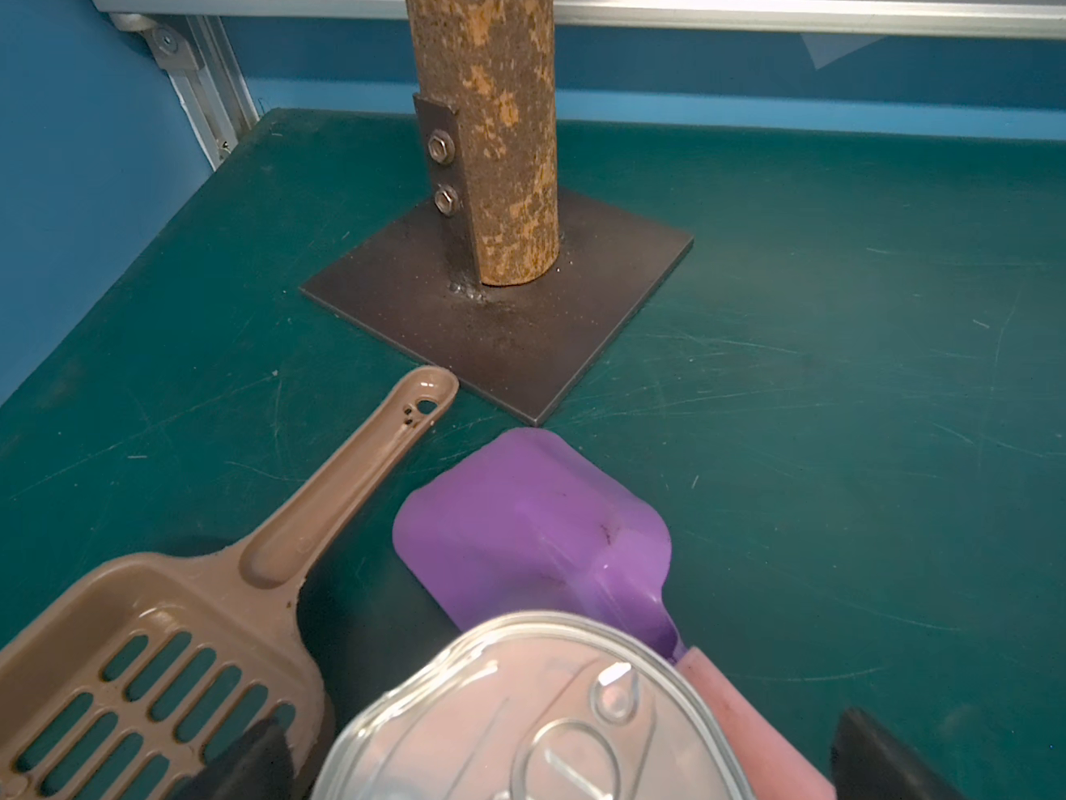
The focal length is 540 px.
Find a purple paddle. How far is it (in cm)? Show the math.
Position in the image: (520, 531)
Endpoints: (398, 514), (670, 555)
Span in the image = √((670 − 398)² + (555 − 514)²) = 275 px
Physical span ≈ 8.9 cm
Distance from the camera = focal length × physical span / span in the image = 540 × 8.9 / 275 = 17.5 cm
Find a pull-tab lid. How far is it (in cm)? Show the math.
Position in the image: (547, 747)
Endpoints: (340, 736), (722, 736)
Span in the image = 722 − 340 = 382 px
Physical span ≈ 6.4 cm
Distance from the camera = focal length × physical span / span in the image = 540 × 6.4 / 382 = 9.0 cm
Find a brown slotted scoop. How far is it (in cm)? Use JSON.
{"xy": [164, 653], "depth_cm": 15.8}
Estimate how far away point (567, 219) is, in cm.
28.9
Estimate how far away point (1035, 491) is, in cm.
19.5
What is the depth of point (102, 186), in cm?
33.5
